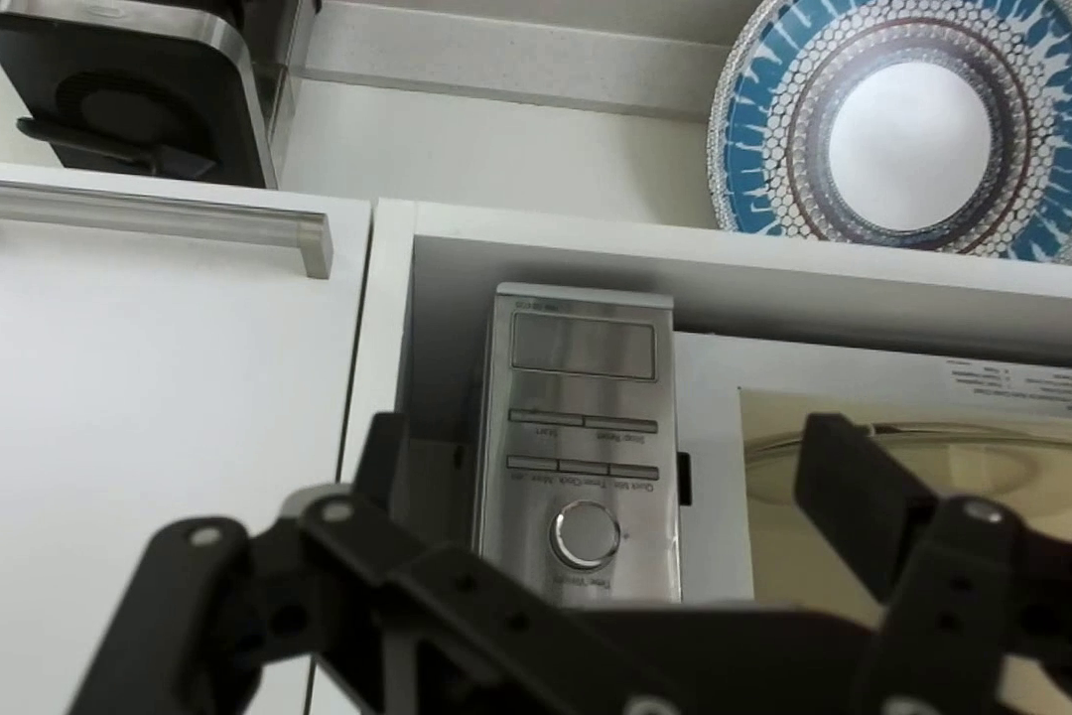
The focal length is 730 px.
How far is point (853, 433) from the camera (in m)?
0.146
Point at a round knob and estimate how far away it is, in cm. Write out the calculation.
Pixel: (585, 534)
Opposite edges: (584, 500), (584, 571)
Size in the image = 571 - 500 = 71 px
Actual size ≈ 2.9 cm
Distance from the camera = focal length * actual size / size in the image = 730 * 2.9 / 71 = 29.8 cm
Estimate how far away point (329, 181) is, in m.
0.790
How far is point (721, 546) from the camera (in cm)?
34.1
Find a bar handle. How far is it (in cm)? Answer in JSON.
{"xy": [121, 214], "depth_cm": 30.6}
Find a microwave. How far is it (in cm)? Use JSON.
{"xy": [711, 515], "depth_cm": 34.7}
